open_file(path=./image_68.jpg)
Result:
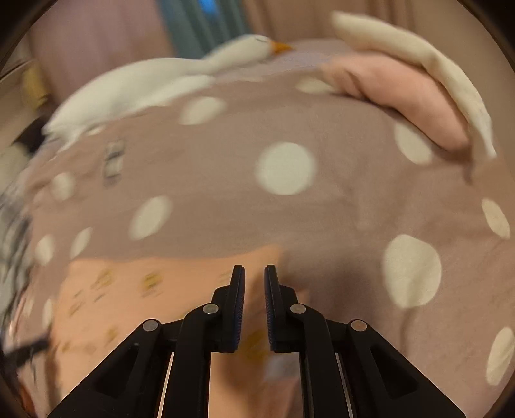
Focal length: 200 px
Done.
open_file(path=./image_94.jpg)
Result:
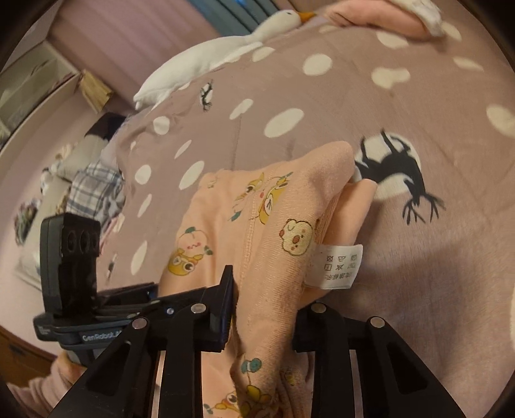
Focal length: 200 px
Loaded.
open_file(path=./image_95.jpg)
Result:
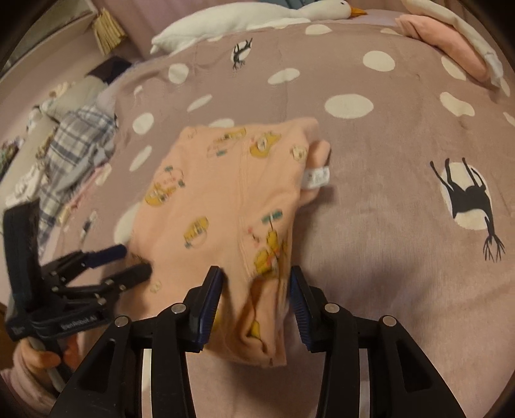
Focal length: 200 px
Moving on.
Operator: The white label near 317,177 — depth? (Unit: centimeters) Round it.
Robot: 13 cm
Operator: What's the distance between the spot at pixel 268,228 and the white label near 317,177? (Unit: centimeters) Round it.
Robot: 6 cm
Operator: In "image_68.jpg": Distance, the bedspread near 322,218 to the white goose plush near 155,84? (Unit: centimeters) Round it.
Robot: 54 cm
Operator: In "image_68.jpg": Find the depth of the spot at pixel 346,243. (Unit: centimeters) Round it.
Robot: 18 cm
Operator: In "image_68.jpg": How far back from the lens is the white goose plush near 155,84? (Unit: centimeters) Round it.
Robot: 39 cm
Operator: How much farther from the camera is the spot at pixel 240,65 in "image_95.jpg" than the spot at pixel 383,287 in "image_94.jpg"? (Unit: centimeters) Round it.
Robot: 28 cm
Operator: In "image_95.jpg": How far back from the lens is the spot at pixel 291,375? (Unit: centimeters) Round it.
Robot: 10 cm
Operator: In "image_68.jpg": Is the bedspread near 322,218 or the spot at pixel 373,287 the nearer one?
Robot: the spot at pixel 373,287
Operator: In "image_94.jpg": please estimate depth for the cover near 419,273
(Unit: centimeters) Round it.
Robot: 9 cm
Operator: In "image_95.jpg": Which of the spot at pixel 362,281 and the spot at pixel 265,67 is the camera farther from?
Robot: the spot at pixel 265,67
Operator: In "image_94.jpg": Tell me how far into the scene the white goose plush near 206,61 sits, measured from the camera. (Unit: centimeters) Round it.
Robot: 54 cm
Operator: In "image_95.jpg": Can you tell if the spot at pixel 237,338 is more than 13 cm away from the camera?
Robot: no
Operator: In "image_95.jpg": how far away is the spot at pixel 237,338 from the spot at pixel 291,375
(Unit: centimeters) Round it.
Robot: 4 cm
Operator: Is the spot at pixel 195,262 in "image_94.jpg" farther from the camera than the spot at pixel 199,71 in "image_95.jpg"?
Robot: no
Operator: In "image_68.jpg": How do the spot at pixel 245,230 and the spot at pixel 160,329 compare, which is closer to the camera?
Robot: the spot at pixel 160,329
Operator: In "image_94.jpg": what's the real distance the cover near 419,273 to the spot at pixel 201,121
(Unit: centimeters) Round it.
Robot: 58 cm
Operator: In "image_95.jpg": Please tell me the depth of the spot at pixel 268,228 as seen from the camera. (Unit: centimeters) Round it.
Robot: 10 cm
